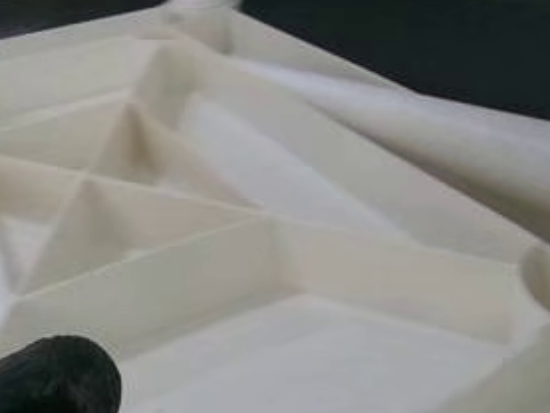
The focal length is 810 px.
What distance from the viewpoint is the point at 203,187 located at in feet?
1.139

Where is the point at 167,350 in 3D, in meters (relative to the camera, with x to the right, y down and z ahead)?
(-0.035, 0.048, 0.264)

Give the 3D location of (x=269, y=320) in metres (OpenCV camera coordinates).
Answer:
(-0.002, 0.040, 0.274)

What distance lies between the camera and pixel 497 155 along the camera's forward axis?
305 millimetres

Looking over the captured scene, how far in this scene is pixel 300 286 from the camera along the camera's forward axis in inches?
11.37

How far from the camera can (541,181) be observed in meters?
0.284

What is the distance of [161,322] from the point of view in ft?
0.908

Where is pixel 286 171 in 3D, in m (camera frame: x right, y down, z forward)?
(0.006, -0.015, 0.364)

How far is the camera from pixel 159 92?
45.5 centimetres

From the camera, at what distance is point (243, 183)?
14.07 inches

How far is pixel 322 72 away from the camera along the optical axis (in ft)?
1.487

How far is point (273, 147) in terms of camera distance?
387 millimetres
